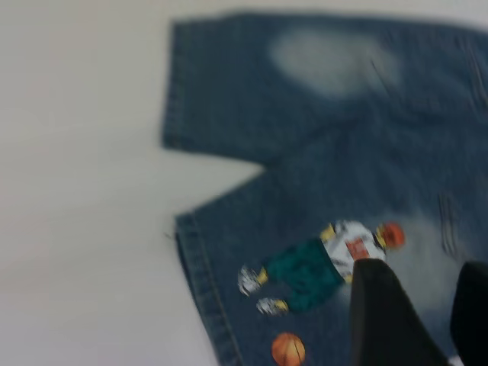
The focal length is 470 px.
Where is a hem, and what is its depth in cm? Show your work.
Location: (195, 263)
Endpoints: (193, 296), (217, 288)
Apparent span = sqrt((217 - 193)^2 + (296 - 288)^2) = 25 px
Actual span ≈ 2.3 cm
Depth = focal length * actual span / apparent span = 470 * 2.3 / 25 = 43.2 cm
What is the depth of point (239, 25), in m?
0.57
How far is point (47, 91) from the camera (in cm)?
51.0
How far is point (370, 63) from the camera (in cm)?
58.3
